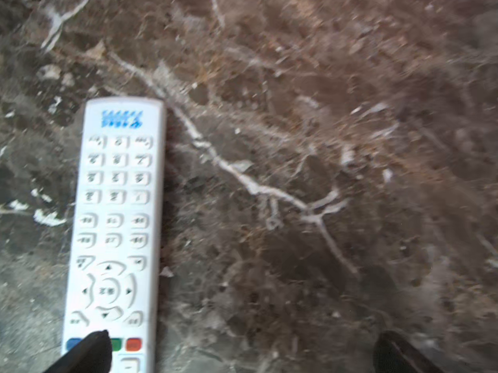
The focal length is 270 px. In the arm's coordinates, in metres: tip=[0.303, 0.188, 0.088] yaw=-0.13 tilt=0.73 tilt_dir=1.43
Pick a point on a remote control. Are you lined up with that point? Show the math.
Remote control: at (111, 297)
Spot straight below the gripper: (236, 313)
Gap right in the image ≈ -0.071 m
Gap up in the image ≈ 0.011 m
Image right, in the arm's axes = (cos(yaw), sin(yaw)) = (cos(-0.13), sin(-0.13)) = (0.992, -0.130)
Image up, in the arm's axes = (-sin(yaw), cos(yaw)) = (0.130, 0.992)
Move = gap right × image right + gap up × image up = -0.071 × (0.992, -0.130) + 0.011 × (0.130, 0.992) = (-0.069, 0.020) m
Goal = tip + move = (0.303, 0.188) + (-0.069, 0.020) = (0.234, 0.208) m
Distance to move = √((-0.069)² + 0.020²) = 0.072 m
Lined up (within 0.02 m)? 0.072 ≥ 0.02, so no
